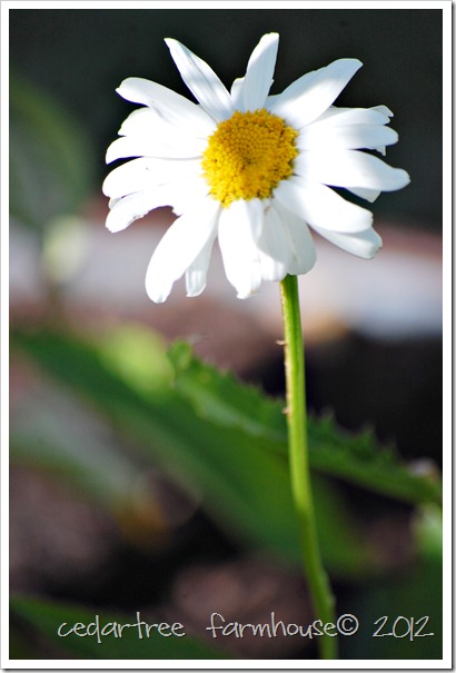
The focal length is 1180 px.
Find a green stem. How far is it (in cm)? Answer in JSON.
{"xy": [304, 463], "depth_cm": 29.6}
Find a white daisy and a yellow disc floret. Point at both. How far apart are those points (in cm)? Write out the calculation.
White daisy: pixel (248, 169), depth: about 26.0 cm
Yellow disc floret: pixel (248, 156), depth: about 26.0 cm
Offset in the image plane: about 0.3 cm
Depth offset = 26.0 - 26.0 = 0.0 cm
Straight-line distance = sqrt(offset in the image plane^2 + depth offset^2) = sqrt(0.3^2 + 0.0^2) = 0.3 cm
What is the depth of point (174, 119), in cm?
27.3
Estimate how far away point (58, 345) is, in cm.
38.7
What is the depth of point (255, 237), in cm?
25.2
